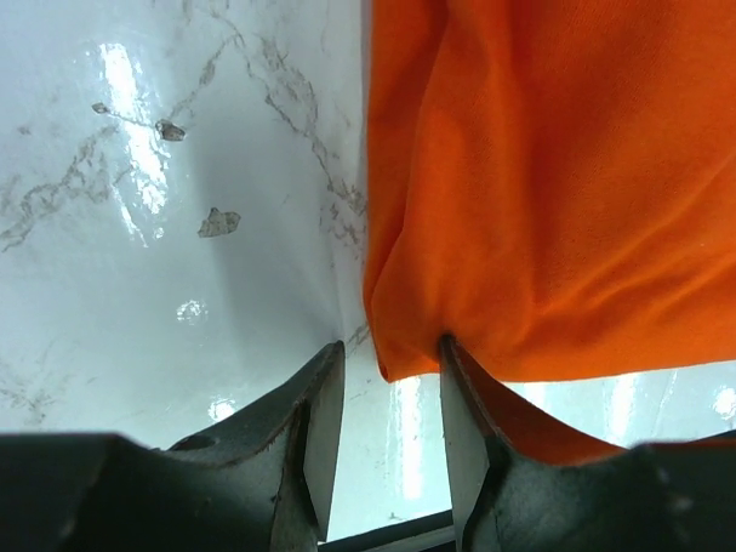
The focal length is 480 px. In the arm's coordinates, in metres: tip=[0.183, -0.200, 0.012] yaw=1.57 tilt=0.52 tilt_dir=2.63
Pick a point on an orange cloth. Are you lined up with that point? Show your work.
Orange cloth: pixel (572, 154)
Spot straight below the gripper: (389, 351)
Gap right in the picture ≈ 0.047 m
Gap up in the picture ≈ 0.060 m
Picture right, in the arm's axes = (cos(yaw), sin(yaw)) = (cos(1.57), sin(1.57)) = (0.001, 1.000)
Picture up, in the arm's axes = (-sin(yaw), cos(yaw)) = (-1.000, 0.001)
Move = gap right × picture right + gap up × picture up = 0.047 × (0.001, 1.000) + 0.060 × (-1.000, 0.001) = (-0.060, 0.047) m
Target = tip + move = (0.183, -0.200) + (-0.060, 0.047) = (0.123, -0.153) m
Length of the move = √((-0.060)² + 0.047²) = 0.076 m
Lined up (within 0.02 m)? 0.076 ≥ 0.02, so no
